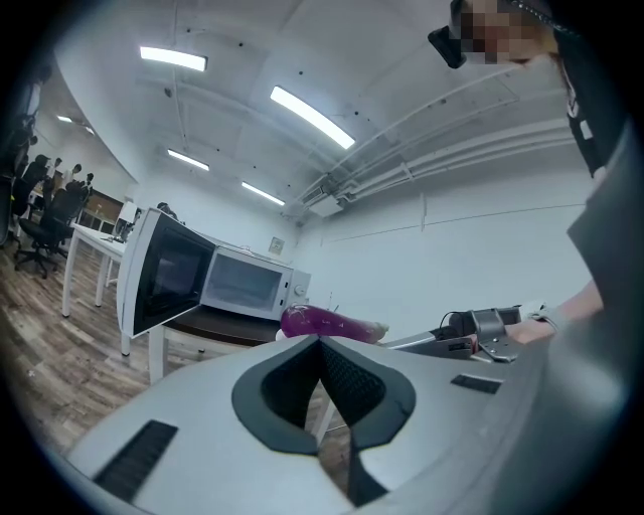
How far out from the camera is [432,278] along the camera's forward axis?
5.201 feet

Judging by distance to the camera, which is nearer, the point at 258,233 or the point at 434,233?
the point at 434,233

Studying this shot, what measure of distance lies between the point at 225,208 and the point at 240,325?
4.601 meters

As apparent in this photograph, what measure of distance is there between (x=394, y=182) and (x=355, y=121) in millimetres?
1176

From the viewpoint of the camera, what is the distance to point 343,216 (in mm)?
3531

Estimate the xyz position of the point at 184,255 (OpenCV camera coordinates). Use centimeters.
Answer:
(-38.0, -0.4, 33.6)

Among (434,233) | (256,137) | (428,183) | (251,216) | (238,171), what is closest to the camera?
(434,233)

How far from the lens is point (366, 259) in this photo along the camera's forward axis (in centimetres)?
254.7

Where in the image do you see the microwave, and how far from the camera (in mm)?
(248, 284), 572 mm

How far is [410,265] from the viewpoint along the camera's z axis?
188.2 centimetres

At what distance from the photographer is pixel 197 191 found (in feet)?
11.221

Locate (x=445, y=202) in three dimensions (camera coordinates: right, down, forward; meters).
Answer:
(1.700, -0.761, 1.696)

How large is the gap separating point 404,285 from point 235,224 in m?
4.478

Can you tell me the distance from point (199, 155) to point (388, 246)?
4.960 meters

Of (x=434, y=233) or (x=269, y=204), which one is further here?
(x=269, y=204)

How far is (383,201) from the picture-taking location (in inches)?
104.78

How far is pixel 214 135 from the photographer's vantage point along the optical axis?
235.4 centimetres

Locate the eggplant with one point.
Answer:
(325, 323)

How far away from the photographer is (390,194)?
2.571m
